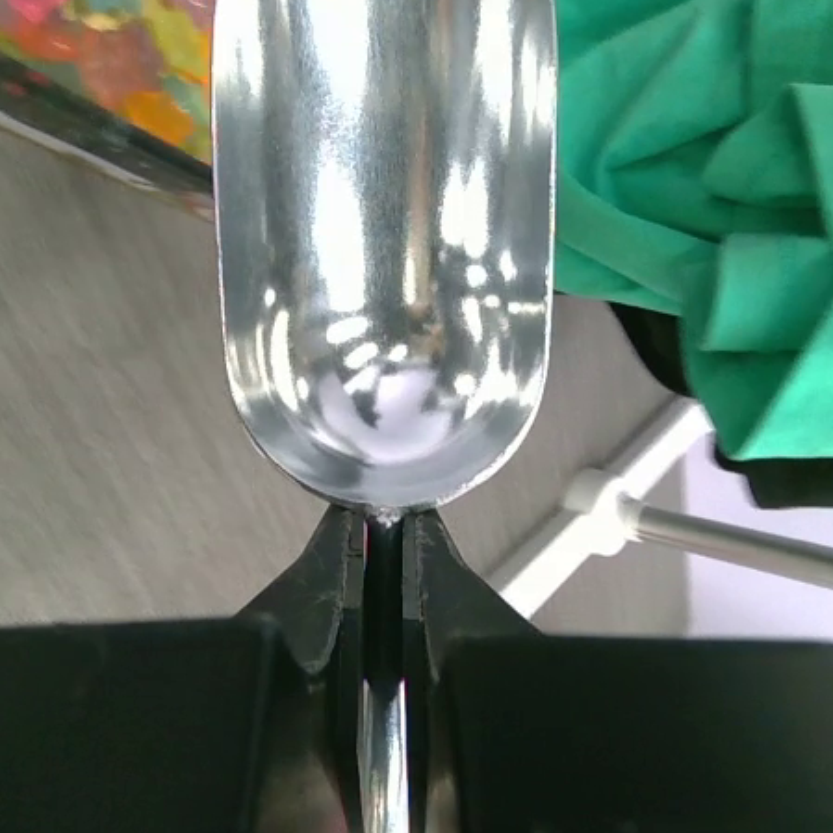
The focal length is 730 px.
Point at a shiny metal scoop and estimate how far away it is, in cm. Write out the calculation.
Pixel: (383, 121)
Endpoints: (221, 246), (550, 246)
Span in pixels = 550 - 221 = 329 px
Actual span ≈ 5.6 cm
Distance from the camera = focal length * actual span / span in pixels = 730 * 5.6 / 329 = 12.4 cm
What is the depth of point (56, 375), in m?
0.225
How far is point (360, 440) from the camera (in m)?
0.132
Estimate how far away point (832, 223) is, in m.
0.213
